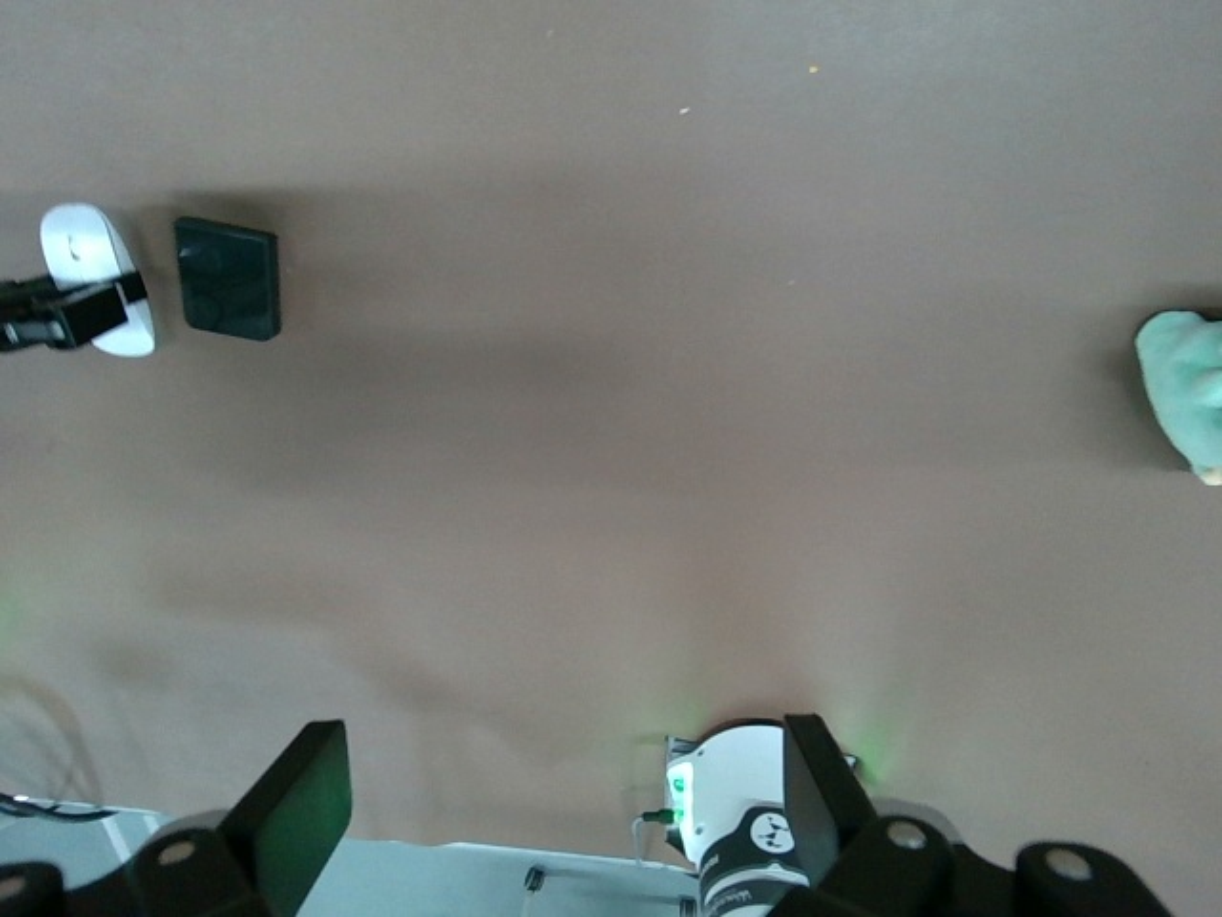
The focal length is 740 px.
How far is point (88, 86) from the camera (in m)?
0.517
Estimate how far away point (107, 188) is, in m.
0.550
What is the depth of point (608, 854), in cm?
85.0
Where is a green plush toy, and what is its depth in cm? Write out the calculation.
Position in the image: (1177, 342)
Edges: (1179, 312), (1179, 449)
Apparent size = 449 - 312 = 137 px
Physical size ≈ 9.3 cm
Distance from the camera = focal length × physical size / apparent size = 740 × 9.3 / 137 = 50.2 cm
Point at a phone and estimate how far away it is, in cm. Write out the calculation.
Position in the image: (226, 262)
Edges: (225, 224), (229, 335)
Apparent size = √((229 - 225)² + (335 - 224)²) = 111 px
Physical size ≈ 8.5 cm
Distance from the camera = focal length × physical size / apparent size = 740 × 8.5 / 111 = 56.7 cm
